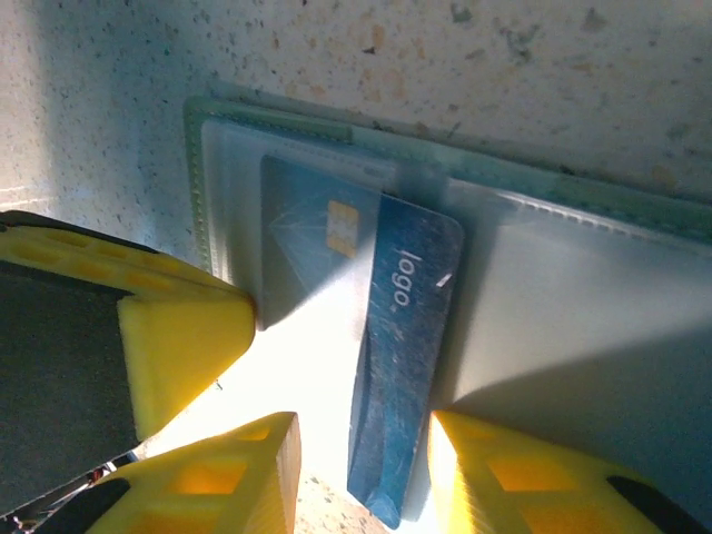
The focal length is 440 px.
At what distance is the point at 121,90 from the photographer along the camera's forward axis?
0.521 feet

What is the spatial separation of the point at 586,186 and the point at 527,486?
0.05 m

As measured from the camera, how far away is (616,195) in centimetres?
6.5

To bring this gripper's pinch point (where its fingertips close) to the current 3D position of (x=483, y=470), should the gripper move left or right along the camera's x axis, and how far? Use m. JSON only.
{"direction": "right", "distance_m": 0.018}

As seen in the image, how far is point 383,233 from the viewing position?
0.297ft

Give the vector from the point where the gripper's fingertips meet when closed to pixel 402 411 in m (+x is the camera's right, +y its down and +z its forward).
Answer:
(0.009, -0.002, 0.009)

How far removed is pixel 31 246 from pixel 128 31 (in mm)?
86

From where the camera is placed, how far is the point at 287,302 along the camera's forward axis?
122 mm

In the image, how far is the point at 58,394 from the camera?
9.0cm

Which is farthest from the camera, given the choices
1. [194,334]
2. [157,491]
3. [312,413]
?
[312,413]

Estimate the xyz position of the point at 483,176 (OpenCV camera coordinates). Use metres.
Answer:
(0.022, -0.017, 0.077)

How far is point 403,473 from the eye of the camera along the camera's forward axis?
10.8 cm

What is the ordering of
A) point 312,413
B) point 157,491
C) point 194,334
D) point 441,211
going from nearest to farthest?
point 157,491, point 441,211, point 194,334, point 312,413

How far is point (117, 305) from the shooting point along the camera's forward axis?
89 millimetres

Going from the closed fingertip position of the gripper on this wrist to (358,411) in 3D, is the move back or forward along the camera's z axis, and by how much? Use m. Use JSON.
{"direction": "forward", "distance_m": 0.021}

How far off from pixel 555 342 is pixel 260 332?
0.09 m

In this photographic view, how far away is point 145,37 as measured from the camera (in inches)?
5.43

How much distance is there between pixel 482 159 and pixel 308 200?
42 mm

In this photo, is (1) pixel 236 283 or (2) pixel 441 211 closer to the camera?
(2) pixel 441 211

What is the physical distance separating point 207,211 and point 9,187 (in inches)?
11.08

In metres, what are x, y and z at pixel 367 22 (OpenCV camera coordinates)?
(0.002, -0.048, 0.084)

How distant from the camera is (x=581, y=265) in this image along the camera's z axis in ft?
0.23

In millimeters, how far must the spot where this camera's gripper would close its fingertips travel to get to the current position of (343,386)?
25

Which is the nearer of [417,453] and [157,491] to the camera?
[157,491]

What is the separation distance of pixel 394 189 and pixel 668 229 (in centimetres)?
4.6

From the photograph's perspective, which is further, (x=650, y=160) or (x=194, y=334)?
(x=194, y=334)

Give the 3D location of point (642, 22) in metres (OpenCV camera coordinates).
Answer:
(0.038, -0.033, 0.057)
